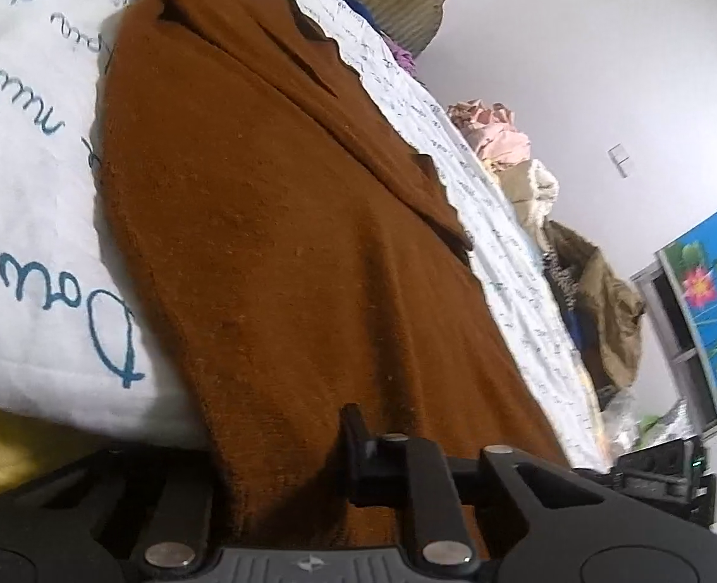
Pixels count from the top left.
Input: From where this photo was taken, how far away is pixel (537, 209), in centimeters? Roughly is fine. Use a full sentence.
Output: The z-distance from the camera to pixel (537, 209) is 130 cm.
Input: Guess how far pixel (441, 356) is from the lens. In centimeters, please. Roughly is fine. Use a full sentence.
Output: The z-distance from the camera to pixel (441, 356) is 27 cm.
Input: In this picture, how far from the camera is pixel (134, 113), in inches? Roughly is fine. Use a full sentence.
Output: The z-distance from the camera to pixel (134, 113) is 6 in.
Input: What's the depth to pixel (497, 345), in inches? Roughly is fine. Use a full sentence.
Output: Relative to the camera, pixel (497, 345) sits at a depth of 16 in.
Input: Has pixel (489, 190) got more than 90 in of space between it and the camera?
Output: no
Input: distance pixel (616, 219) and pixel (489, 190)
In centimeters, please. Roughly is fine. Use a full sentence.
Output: Pixel (489, 190) lies at a distance from pixel (616, 219) of about 167 cm.
